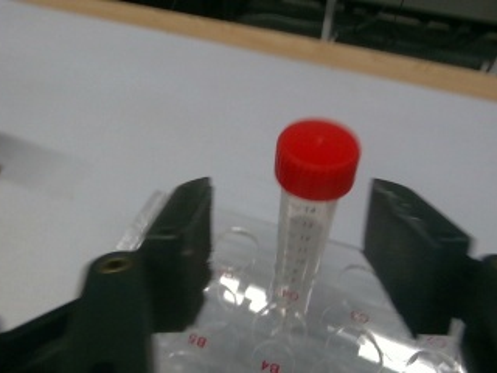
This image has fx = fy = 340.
- Edge to edge, how wide is the red screw cap near <317, 159> (cm)?
- 2.0 cm.
